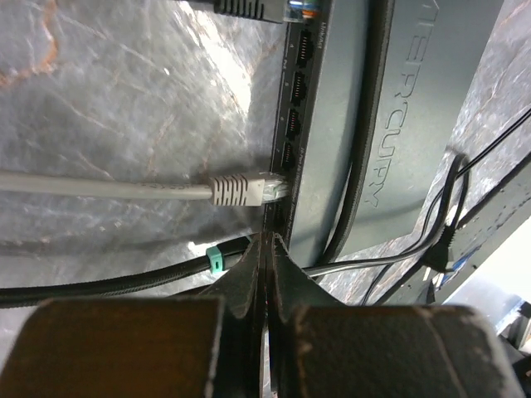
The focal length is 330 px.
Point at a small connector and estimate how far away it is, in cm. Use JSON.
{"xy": [259, 188], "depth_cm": 14.0}
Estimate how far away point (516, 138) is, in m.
0.283
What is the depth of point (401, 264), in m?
0.287
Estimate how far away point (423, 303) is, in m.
0.349
